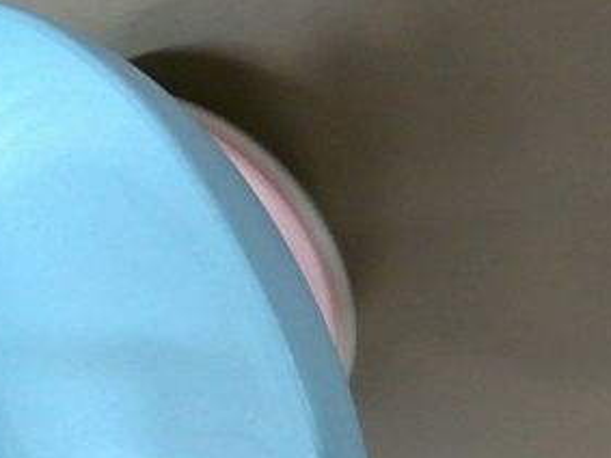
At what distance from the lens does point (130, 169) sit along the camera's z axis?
185mm

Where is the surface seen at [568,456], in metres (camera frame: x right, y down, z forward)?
(0.118, 0.103, 0.364)

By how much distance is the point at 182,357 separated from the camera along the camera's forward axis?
0.200m

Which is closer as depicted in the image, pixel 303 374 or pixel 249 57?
pixel 303 374

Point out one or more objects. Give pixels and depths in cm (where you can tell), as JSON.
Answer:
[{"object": "blue plate", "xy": [93, 351], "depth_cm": 21.5}, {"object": "pink plate", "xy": [307, 253]}]

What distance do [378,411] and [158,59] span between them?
185 mm

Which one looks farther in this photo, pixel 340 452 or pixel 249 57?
pixel 249 57

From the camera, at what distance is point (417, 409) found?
38.2 centimetres

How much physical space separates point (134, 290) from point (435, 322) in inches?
7.43

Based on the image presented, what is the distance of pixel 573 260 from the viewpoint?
325 mm

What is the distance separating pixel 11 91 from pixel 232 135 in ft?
0.460

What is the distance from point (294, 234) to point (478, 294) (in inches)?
3.57

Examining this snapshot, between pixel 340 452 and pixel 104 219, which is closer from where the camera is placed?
pixel 340 452

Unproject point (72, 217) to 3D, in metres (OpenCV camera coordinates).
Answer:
(-0.053, -0.003, 0.201)

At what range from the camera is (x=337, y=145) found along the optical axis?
34.2 centimetres

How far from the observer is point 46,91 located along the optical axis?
0.184 metres

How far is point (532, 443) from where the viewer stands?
0.368 metres

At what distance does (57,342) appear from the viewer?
22.1 centimetres
